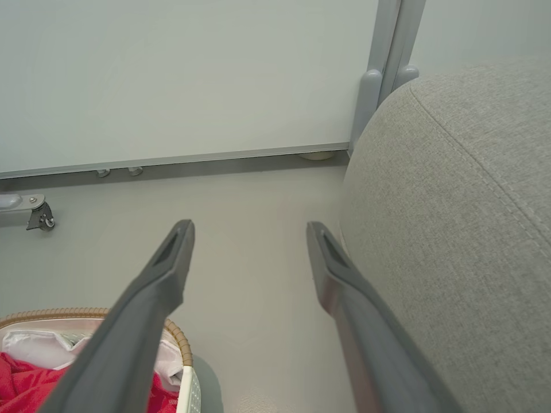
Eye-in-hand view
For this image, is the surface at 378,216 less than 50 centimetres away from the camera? Yes
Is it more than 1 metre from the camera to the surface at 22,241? No
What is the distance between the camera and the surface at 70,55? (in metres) 0.515
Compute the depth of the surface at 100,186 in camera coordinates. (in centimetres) 75.3
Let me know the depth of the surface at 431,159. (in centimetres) 25.0
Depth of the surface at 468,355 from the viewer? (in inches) 7.1
